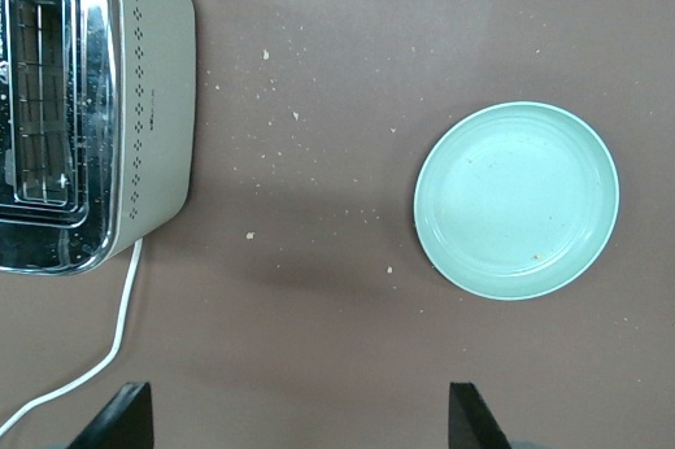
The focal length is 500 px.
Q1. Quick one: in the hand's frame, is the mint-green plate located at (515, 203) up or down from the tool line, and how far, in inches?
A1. You'd move 1.3 inches up.

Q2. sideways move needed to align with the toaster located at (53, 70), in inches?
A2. It comes to 7.8 inches to the left.

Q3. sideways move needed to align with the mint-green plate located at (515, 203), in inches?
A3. It comes to 7.6 inches to the right.

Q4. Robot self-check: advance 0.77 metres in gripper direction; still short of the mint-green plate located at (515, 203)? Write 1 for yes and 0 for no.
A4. 0

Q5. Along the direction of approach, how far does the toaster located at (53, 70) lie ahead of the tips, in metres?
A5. Approx. 0.220 metres.

